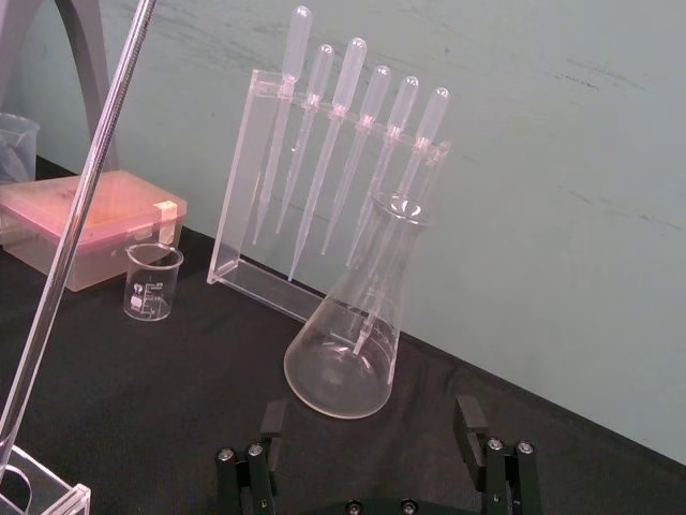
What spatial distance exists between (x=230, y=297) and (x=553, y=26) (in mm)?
506

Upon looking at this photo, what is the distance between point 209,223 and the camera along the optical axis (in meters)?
0.779

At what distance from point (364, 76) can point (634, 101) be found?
349 mm

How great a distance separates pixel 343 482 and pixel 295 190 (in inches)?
18.63

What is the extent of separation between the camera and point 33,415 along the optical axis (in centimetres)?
23.4

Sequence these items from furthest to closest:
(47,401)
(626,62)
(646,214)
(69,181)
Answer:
(646,214) > (626,62) > (69,181) > (47,401)

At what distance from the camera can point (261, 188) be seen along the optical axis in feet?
1.305

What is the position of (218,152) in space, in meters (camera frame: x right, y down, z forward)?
(-0.223, -0.193, 0.728)

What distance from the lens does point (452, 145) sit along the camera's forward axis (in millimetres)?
601

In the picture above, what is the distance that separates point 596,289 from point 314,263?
1.380 ft

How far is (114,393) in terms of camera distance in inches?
10.34

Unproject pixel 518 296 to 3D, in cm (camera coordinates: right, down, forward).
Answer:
(25.9, 4.9, 63.7)

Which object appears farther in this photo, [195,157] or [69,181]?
[195,157]

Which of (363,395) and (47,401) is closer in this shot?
(47,401)

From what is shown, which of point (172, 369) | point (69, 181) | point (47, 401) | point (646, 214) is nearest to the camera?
point (47, 401)

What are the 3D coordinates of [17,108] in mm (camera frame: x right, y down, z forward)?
(-659, -311, 837)

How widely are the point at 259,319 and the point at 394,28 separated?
450 millimetres

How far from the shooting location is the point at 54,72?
78.1 centimetres

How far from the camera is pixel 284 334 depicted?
36.3 cm

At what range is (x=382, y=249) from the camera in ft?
0.874

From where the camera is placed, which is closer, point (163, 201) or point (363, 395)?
point (363, 395)

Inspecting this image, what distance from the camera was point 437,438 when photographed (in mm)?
318
